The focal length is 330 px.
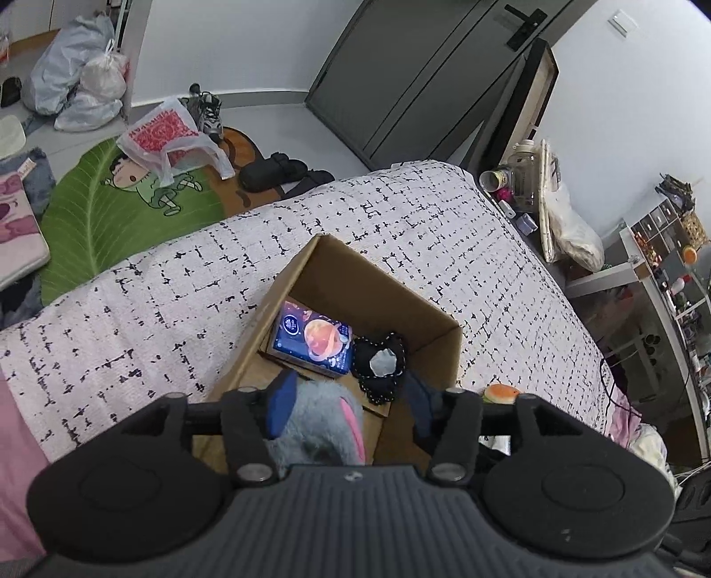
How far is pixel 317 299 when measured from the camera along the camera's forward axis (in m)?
0.317

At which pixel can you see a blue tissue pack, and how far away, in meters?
[313, 343], 0.283 meters

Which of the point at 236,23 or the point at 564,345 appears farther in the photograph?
the point at 236,23

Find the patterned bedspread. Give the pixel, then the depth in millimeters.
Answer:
(445, 231), 532 millimeters

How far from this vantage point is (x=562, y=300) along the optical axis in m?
0.639

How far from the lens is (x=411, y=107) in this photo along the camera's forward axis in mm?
1195

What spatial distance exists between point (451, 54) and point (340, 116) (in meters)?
0.622

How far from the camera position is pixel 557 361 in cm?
52.4

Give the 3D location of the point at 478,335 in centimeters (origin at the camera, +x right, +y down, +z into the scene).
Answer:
(17.8, 5.5, 44.0)

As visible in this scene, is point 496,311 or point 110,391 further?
point 496,311

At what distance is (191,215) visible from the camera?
83.7cm

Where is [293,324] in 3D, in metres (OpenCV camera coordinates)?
(-0.050, 0.024, 0.284)

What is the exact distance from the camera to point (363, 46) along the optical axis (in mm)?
1169

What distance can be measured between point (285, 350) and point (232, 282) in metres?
0.088

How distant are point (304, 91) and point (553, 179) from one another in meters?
1.224

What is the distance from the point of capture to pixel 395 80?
117.5cm

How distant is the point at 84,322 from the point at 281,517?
0.255 m

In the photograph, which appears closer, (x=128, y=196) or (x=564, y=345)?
(x=564, y=345)

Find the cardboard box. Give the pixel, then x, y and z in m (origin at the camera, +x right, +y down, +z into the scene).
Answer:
(391,303), at (0.035, 0.006, 0.295)

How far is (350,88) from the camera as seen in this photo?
1.314m

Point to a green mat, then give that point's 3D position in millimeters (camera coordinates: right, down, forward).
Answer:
(111, 200), at (-677, -270, 723)

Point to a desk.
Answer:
[664,315]
